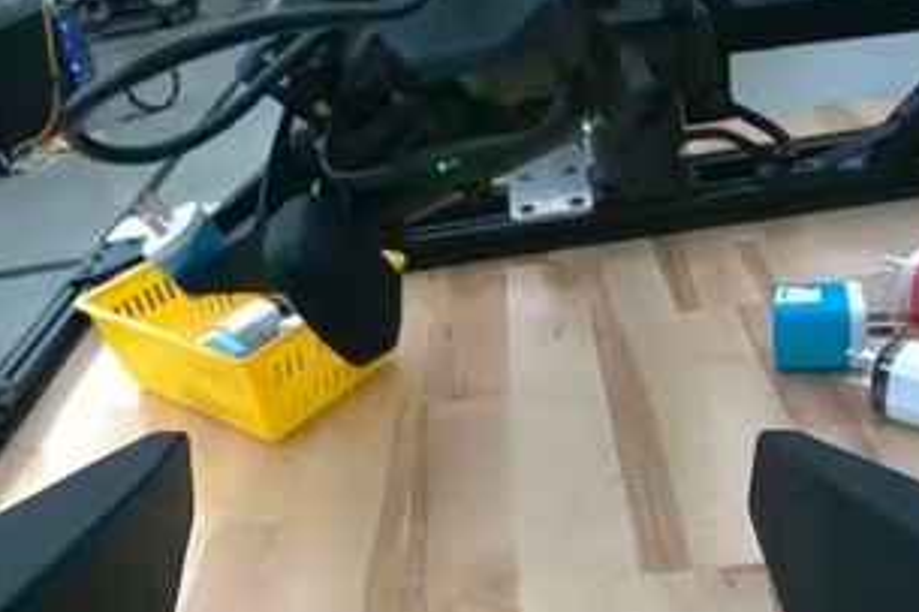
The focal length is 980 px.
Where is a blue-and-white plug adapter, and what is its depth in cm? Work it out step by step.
Location: (824, 315)
Endpoints: (839, 281), (839, 372)
Size in pixels = 372 − 281 = 91 px
True size ≈ 3.9 cm
Distance from the camera = focal length × true size / size in pixels = 980 × 3.9 / 91 = 42.0 cm
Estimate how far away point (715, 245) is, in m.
0.55
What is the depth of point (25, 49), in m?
4.15
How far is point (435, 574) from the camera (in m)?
0.37
